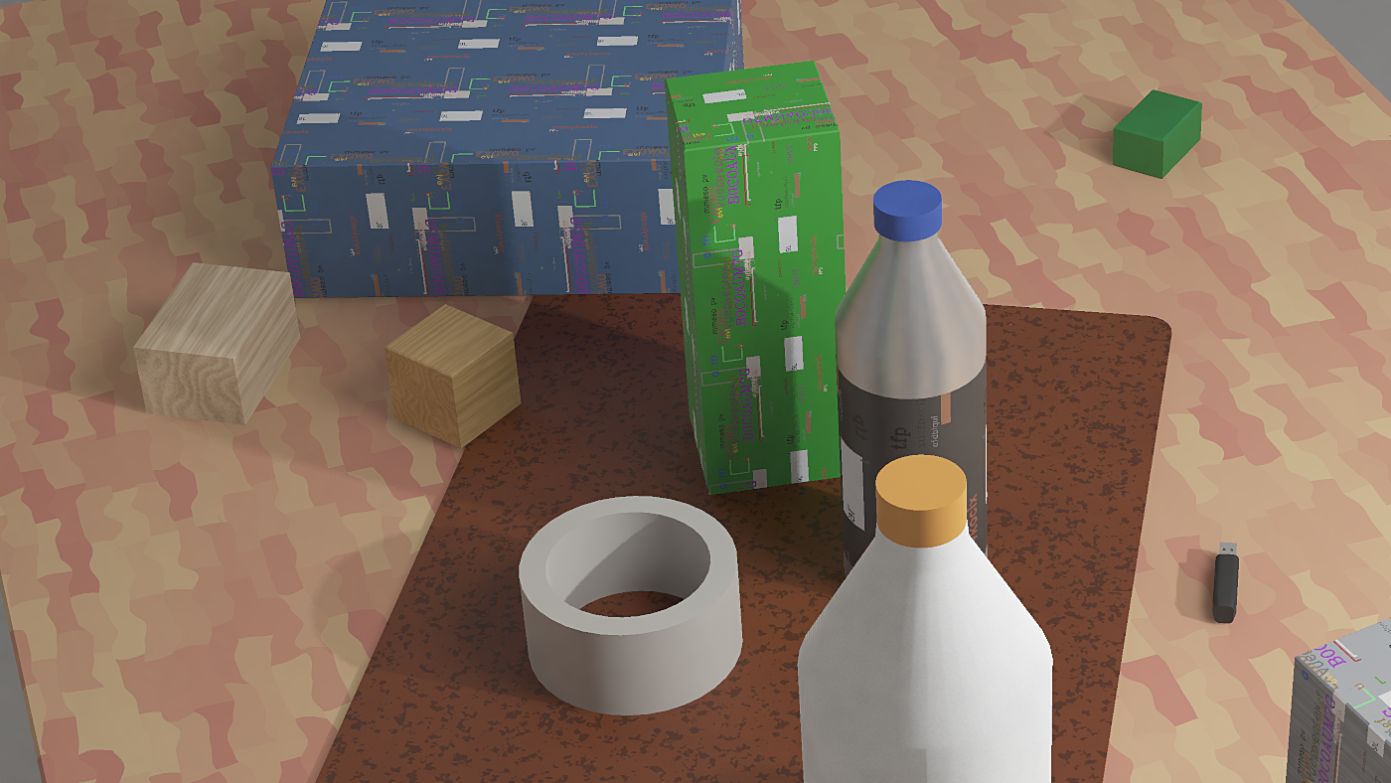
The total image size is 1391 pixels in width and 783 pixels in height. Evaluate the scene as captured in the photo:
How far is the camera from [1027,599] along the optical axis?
1.439 m

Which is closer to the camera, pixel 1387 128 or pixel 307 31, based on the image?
pixel 1387 128

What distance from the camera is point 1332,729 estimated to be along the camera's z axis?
115.1cm

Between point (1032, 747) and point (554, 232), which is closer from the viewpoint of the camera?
point (1032, 747)

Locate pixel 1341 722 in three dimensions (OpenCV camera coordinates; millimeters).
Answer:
(242, 124, 1143)

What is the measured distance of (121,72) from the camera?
1.903 meters

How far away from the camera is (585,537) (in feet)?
4.704

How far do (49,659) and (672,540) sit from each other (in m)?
0.301

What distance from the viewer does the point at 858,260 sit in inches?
66.28

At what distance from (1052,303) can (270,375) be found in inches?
16.48

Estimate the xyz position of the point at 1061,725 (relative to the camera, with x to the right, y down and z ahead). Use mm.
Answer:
(164, 150, 1368)

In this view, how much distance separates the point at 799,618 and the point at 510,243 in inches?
12.59

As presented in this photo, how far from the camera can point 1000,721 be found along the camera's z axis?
102.7 cm

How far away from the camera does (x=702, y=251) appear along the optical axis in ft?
4.702

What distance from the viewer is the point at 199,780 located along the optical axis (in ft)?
4.514

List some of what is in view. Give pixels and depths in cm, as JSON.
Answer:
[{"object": "plug", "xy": [1225, 583], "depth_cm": 142.3}, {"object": "box", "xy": [490, 145], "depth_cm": 163.5}]

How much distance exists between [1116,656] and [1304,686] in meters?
0.246

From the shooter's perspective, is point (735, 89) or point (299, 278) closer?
point (735, 89)
